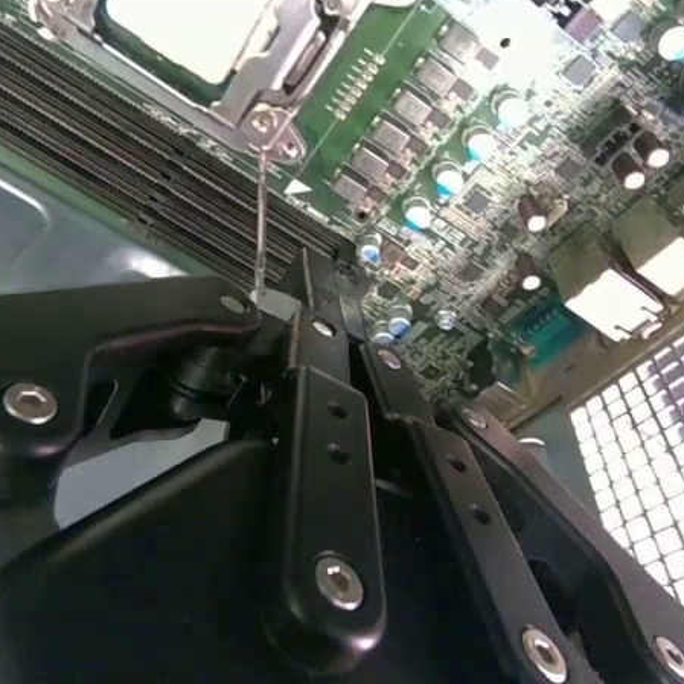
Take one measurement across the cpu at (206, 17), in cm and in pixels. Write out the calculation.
Actual span ≈ 4.2 cm
Endpoints: (111, 17), (258, 17)
Span in pixels = 258 - 111 = 147 px
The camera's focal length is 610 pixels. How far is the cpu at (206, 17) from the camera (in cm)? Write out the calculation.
Depth = focal length × actual span / span in pixels = 610 × 4.2 / 147 = 17.4 cm
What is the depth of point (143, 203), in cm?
21.3
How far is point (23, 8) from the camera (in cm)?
18.1
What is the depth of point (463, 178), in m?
0.192
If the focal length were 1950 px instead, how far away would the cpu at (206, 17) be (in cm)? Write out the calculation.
Depth = focal length × actual span / span in pixels = 1950 × 4.2 / 147 = 55.7 cm
